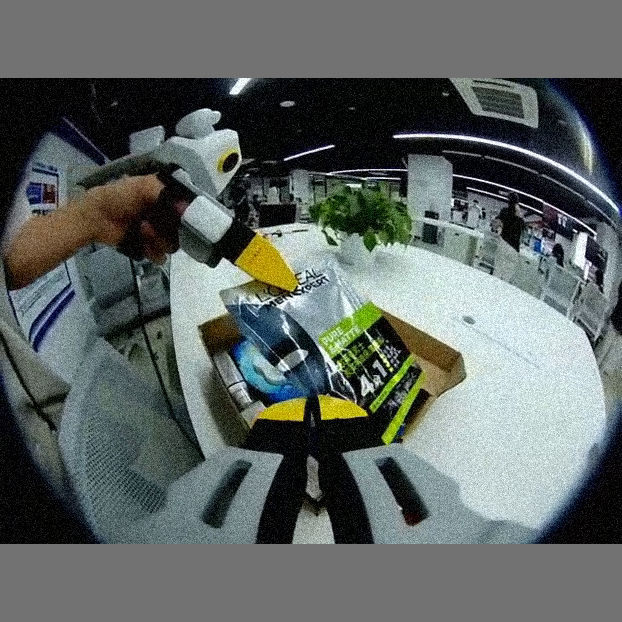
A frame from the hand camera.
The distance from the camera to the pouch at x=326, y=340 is 5 inches.
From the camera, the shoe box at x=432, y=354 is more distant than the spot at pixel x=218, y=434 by 3 inches.
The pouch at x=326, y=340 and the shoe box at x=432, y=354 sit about 10 inches from each other.
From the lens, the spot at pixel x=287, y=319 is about 5 inches away.
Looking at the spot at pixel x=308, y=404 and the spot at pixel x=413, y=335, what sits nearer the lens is the spot at pixel x=308, y=404.
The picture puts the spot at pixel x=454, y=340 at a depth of 14 inches.
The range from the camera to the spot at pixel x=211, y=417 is 9 inches.
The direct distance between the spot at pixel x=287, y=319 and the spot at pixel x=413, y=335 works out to 11 inches.
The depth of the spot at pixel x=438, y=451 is 7 inches.
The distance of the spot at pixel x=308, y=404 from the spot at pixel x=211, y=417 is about 9 inches.
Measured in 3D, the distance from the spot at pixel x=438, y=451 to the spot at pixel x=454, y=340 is 10 inches.
